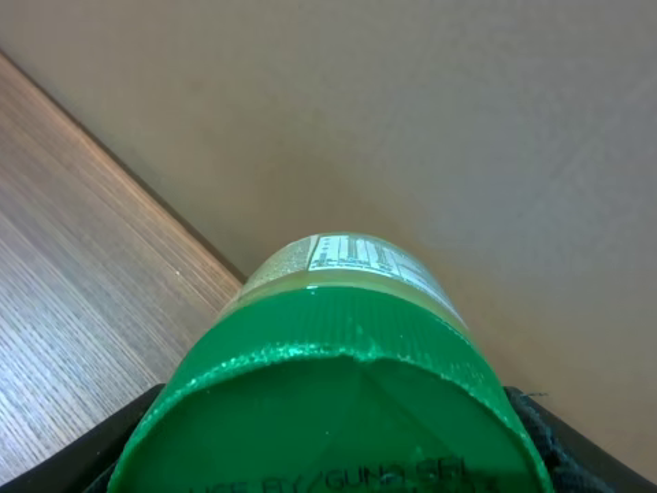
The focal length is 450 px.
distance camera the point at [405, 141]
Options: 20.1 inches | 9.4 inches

9.4 inches

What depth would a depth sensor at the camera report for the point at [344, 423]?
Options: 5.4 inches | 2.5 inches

2.5 inches

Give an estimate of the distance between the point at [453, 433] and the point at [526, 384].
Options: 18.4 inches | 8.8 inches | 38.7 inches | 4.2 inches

8.8 inches

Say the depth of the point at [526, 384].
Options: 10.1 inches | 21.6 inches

10.1 inches

